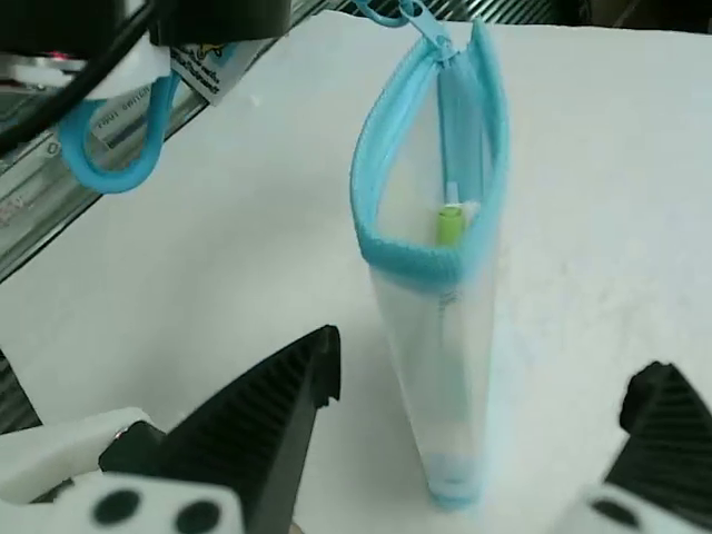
| camera-to-point at (112, 385) distance | 421mm |
| distance from the point at (586, 277) to the point at (562, 42) | 284mm |
| the point at (562, 42) camera range | 497mm |
| the point at (42, 53) camera depth | 111mm |
| distance from the point at (674, 124) to the point at (42, 53) | 421mm |
| estimated depth of the point at (674, 124) | 388mm |
| depth of the point at (379, 446) | 311mm |
| direct distance the point at (617, 76)–the point at (379, 446) | 374mm |
